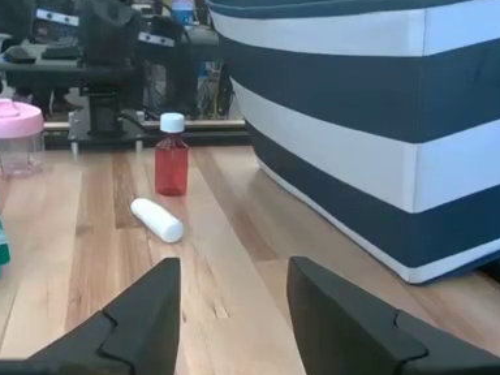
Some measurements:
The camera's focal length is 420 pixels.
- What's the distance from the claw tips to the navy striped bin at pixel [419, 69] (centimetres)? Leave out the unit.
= 24.6
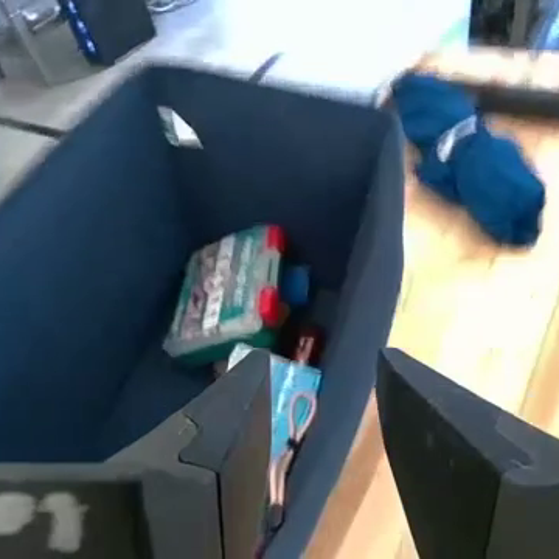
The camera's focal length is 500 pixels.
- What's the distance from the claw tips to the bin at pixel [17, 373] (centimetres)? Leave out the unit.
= 39.8
